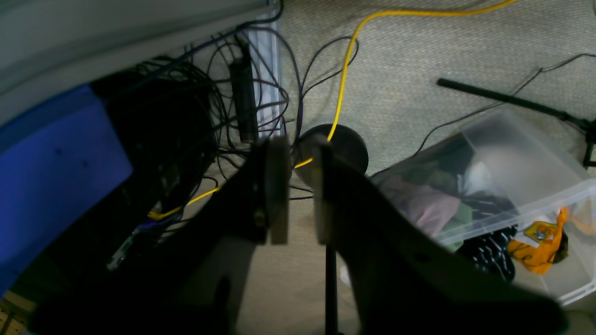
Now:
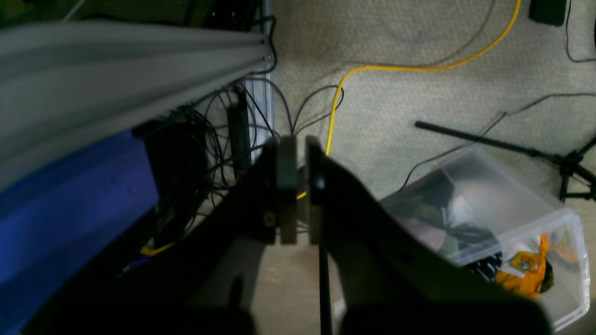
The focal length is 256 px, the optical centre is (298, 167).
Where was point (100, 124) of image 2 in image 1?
[46, 78]
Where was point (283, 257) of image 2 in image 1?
[291, 220]
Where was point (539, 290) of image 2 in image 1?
[552, 261]
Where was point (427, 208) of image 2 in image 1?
[442, 174]
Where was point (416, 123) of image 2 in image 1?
[438, 81]
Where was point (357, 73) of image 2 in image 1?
[375, 21]
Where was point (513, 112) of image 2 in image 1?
[548, 69]
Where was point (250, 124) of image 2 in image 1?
[255, 80]
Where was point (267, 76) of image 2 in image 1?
[272, 25]
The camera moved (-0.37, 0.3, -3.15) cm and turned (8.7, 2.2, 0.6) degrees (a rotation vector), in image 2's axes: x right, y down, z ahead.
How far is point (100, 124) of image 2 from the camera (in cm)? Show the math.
Match in image 1: (46, 78)
Lens distortion: small
With the camera's turn undone = (46, 78) rotated by (-8.7, -2.2, -0.6) degrees = (36, 120)
Disparity in x = 36 - 100 = -64 px
Pixels from centre = 36 - 298 = -262 px
Depth = (focal length * move right - pixels from centre * move ahead) / disparity = (256 * (-0.37) - (-262) * (-3.15)) / (-64) = (-94.72 - 825.3) / (-64) = -920.02 / (-64) = 14.4 cm
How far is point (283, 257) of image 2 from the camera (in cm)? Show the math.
Match in image 1: (291, 220)
Lens distortion: small
With the camera's turn undone = (291, 220) rotated by (-8.7, -2.2, -0.6) degrees = (281, 262)
Disparity in y = 262 - 257 = 5 px, too small to triangulate
Estimated depth ≈ 88.7 cm
